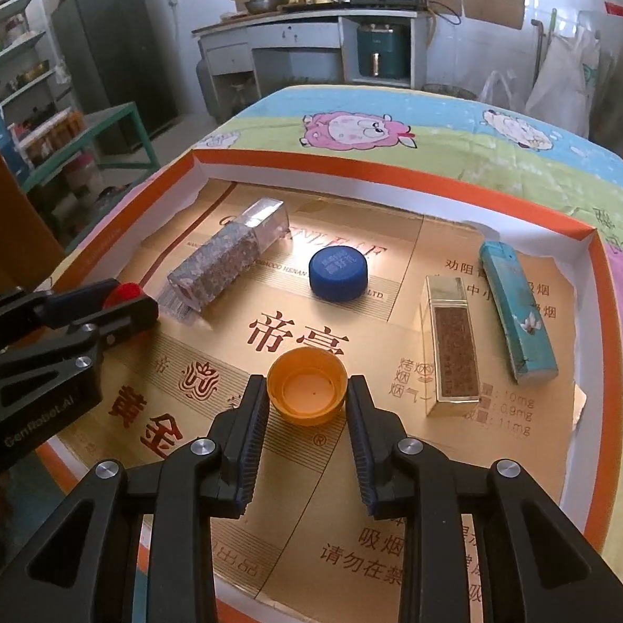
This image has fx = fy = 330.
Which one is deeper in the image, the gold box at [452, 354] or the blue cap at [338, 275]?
blue cap
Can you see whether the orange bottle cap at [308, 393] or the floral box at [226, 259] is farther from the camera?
floral box
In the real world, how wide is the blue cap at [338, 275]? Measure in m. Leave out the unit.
0.029
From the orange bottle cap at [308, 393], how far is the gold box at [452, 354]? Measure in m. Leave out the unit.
0.059
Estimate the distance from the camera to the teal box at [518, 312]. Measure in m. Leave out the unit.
0.130
